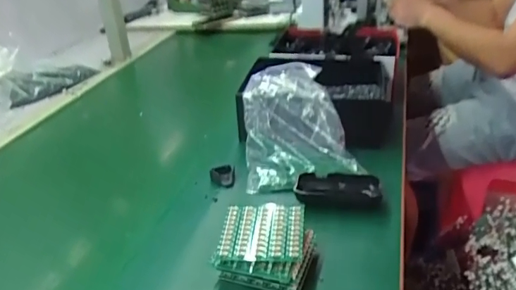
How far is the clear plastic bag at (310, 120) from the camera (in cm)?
66.9
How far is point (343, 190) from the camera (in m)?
0.60
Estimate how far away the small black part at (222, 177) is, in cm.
66.0
